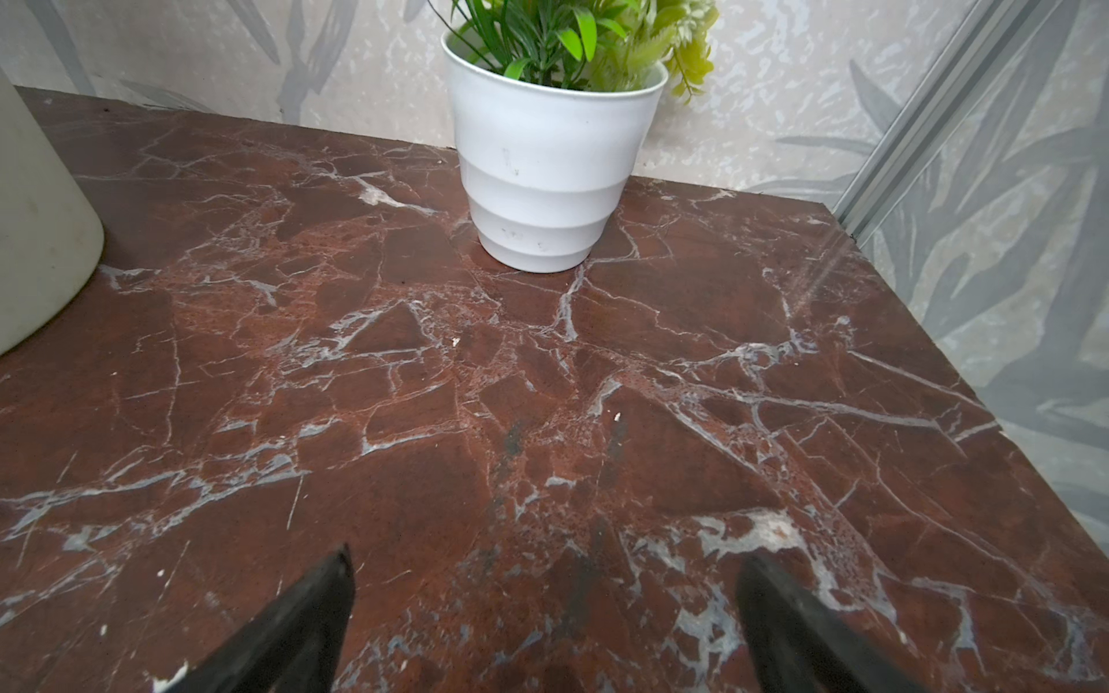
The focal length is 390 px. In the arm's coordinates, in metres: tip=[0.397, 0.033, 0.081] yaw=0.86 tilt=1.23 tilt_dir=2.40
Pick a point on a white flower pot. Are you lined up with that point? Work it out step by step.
White flower pot: at (549, 145)
Going straight down, the gripper lands at: (515, 634)
Error right in the picture ≈ 0.004 m
Error up in the picture ≈ 0.180 m
Picture right, in the arm's axes = (cos(yaw), sin(yaw)) = (cos(0.86), sin(0.86)) = (0.652, 0.758)
Picture up, in the arm's axes = (-sin(yaw), cos(yaw)) = (-0.758, 0.652)
Move = error right × picture right + error up × picture up = 0.004 × (0.652, 0.758) + 0.180 × (-0.758, 0.652) = (-0.134, 0.120) m
Goal = tip + move = (0.397, 0.033) + (-0.134, 0.120) = (0.263, 0.153) m
Length of the move = √((-0.134)² + 0.120²) = 0.180 m
Lined up (within 0.02 m)? 0.180 ≥ 0.02, so no
